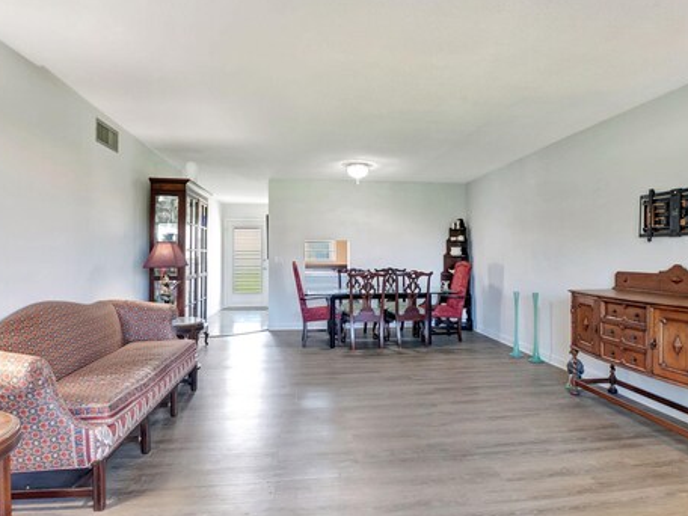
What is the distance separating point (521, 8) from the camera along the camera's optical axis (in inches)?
90.3

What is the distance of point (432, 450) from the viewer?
2.86 m

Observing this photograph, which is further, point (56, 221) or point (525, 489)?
point (56, 221)

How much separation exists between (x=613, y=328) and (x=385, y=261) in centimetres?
438

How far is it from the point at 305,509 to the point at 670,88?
3734 mm

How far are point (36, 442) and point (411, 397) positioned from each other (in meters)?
2.64

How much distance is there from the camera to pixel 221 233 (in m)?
10.1

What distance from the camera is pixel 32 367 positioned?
6.98ft

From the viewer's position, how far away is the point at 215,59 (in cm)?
295

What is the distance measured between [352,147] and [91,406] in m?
3.68

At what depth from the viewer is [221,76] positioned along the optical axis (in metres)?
3.19

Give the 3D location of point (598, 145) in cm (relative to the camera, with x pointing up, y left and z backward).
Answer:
(105, -238, -419)

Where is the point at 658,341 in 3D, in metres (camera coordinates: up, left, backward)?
(-0.55, -2.07, -2.92)

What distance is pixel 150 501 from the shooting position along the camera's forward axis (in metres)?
2.36

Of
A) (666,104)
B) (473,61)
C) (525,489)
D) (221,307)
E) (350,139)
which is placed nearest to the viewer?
(525,489)

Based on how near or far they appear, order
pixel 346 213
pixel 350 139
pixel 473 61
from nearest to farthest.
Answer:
pixel 473 61 < pixel 350 139 < pixel 346 213

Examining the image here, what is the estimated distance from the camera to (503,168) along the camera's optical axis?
6.16 m

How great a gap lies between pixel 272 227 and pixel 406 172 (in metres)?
2.25

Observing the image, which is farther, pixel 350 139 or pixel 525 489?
pixel 350 139

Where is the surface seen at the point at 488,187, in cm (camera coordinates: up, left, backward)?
(103, -213, -669)

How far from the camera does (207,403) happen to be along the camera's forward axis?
150 inches

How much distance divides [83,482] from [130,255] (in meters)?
2.65
